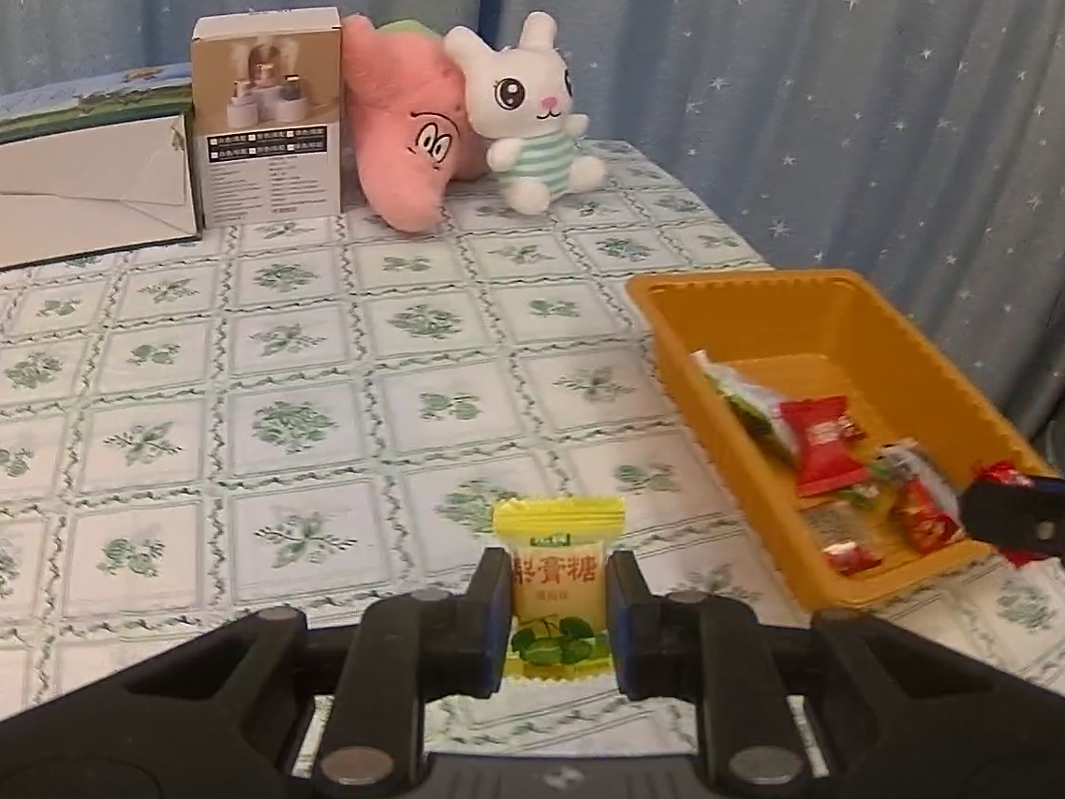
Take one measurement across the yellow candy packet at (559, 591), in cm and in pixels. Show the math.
Real size ≈ 4.1 cm
Opposite edges: (558, 498), (561, 678)
Size in pixels = √((561 - 558)² + (678 - 498)²) = 180 px
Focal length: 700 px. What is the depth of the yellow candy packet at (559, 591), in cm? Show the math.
Distance from the camera = focal length · real size / size in pixels = 700 · 4.1 / 180 = 15.9 cm
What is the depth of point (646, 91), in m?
0.874
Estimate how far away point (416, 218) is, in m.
0.582
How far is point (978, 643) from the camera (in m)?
0.346
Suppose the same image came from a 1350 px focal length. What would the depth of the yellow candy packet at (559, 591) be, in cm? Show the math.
Distance from the camera = focal length · real size / size in pixels = 1350 · 4.1 / 180 = 30.7 cm
